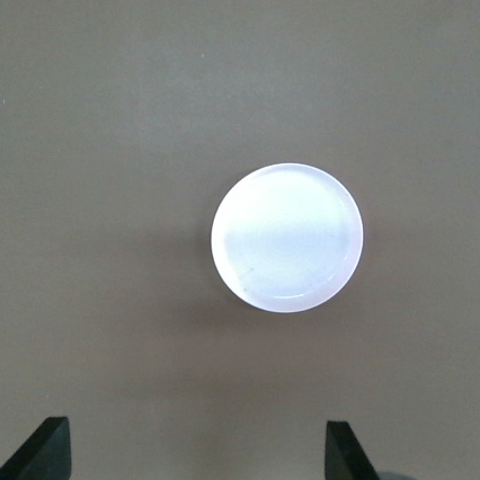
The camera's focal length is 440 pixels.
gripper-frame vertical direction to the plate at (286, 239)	Up
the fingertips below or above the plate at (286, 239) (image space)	Below
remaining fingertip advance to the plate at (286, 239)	15.2 in
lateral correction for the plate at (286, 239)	Right
